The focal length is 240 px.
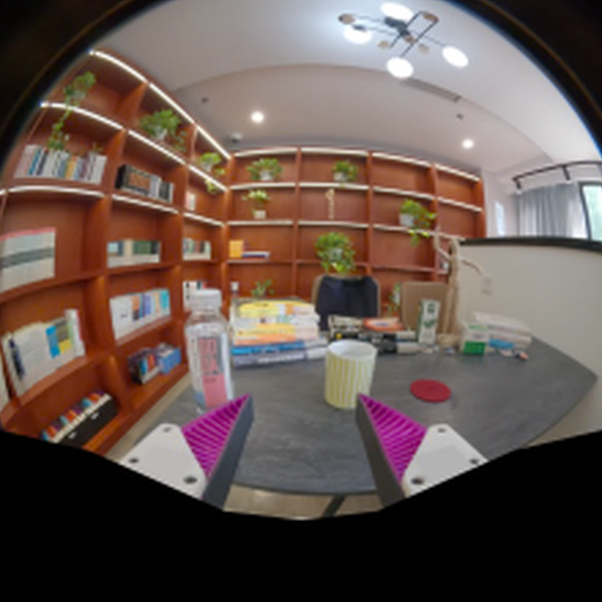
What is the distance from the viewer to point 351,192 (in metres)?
2.485

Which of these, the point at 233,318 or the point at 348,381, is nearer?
the point at 348,381

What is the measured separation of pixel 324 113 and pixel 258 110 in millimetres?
630

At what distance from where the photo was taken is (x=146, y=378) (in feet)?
4.802

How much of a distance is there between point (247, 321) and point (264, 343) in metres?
0.071

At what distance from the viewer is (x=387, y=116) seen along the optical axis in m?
1.630

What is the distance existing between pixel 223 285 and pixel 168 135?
72.86 inches

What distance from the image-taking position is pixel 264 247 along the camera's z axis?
8.994 feet

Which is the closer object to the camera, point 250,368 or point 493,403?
point 493,403

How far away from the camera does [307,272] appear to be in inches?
106.83

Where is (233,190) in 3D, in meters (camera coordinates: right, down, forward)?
(-0.805, -1.329, 2.572)

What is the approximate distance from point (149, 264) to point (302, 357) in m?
1.488

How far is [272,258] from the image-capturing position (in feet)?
9.004

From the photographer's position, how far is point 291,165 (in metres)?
2.467

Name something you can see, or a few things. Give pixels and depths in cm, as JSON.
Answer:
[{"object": "grey round table", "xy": [302, 450], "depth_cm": 25.8}]

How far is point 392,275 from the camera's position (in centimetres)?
260.5

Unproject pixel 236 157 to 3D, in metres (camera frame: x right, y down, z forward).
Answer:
(-0.783, -1.745, 2.447)

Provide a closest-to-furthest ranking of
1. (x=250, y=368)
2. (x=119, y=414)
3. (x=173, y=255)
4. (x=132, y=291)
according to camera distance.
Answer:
1. (x=250, y=368)
2. (x=119, y=414)
3. (x=132, y=291)
4. (x=173, y=255)
